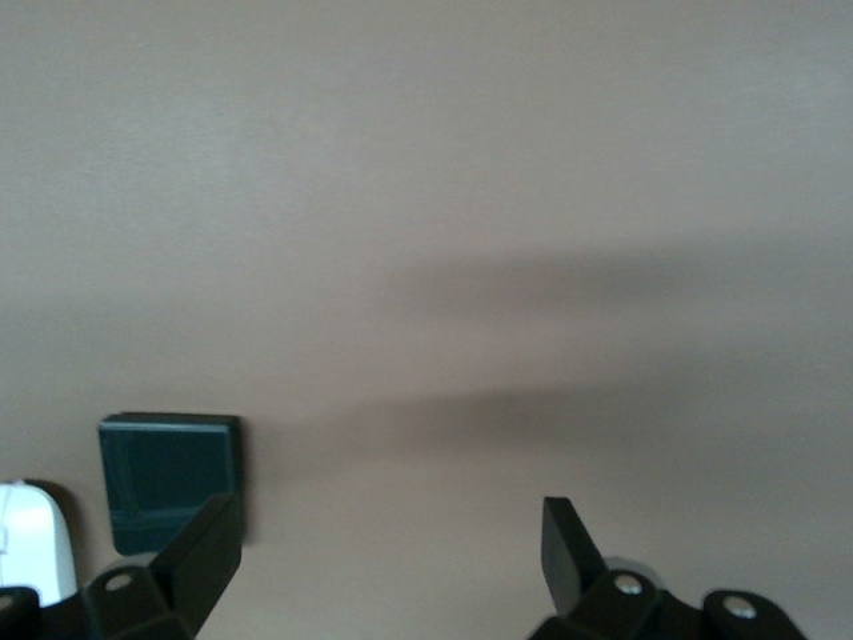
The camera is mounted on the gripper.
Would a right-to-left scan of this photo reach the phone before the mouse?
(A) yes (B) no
A
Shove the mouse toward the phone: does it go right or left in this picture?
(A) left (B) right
B
